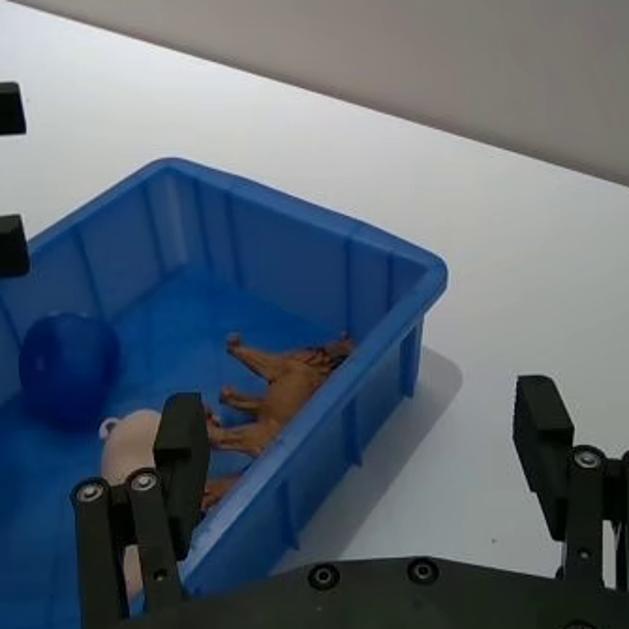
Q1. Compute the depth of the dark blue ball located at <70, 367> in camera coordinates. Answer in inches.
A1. ~13.1 in

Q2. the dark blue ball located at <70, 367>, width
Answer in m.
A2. ~0.044 m

